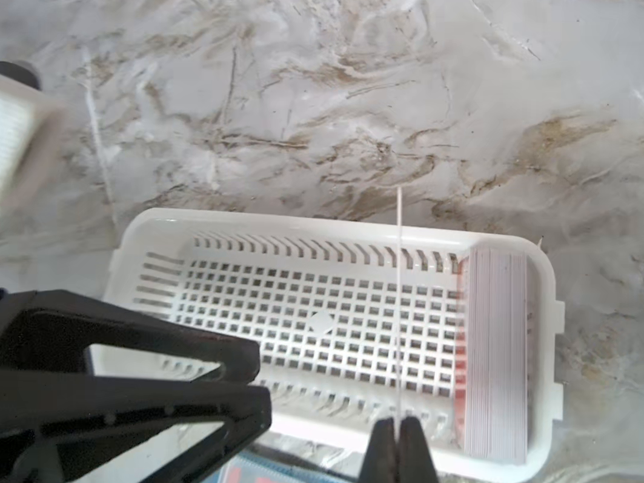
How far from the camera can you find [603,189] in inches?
8.53

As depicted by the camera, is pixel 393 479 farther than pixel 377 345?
No

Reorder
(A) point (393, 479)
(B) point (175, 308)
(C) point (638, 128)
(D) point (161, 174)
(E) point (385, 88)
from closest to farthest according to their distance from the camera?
(A) point (393, 479), (C) point (638, 128), (E) point (385, 88), (B) point (175, 308), (D) point (161, 174)

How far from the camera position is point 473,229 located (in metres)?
0.24

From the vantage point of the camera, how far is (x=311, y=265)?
0.928 feet

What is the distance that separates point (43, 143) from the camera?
0.13 metres

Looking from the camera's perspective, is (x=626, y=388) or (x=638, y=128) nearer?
(x=626, y=388)

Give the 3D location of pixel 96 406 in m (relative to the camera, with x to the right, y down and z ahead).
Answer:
(-0.059, 0.041, 0.127)

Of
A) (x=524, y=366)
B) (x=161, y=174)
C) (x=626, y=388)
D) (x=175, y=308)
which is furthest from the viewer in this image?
(x=161, y=174)

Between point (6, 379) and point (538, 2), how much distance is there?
33.3 centimetres

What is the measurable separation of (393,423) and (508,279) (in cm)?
11.3

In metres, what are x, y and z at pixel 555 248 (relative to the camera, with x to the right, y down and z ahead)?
(0.138, 0.005, 0.222)

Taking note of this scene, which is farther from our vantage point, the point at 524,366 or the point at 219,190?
the point at 219,190

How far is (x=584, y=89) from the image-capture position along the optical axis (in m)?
0.23

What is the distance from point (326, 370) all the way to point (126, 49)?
0.35m

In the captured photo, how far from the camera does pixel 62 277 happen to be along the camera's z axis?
375 millimetres

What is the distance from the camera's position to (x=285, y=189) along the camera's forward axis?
309 millimetres

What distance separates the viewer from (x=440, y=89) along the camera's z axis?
0.905ft

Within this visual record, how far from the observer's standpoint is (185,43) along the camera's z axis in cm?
39.1

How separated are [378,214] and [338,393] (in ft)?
0.35

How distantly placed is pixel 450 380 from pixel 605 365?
8.4 cm

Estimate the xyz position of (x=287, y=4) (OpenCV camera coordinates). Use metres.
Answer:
(-0.028, -0.194, 0.354)

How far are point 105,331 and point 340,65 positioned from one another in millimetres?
237
